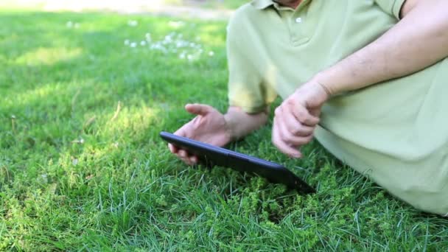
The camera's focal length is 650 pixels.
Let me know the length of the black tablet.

Looks like 0.245 m.

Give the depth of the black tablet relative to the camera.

The camera is 0.979 m from the black tablet.

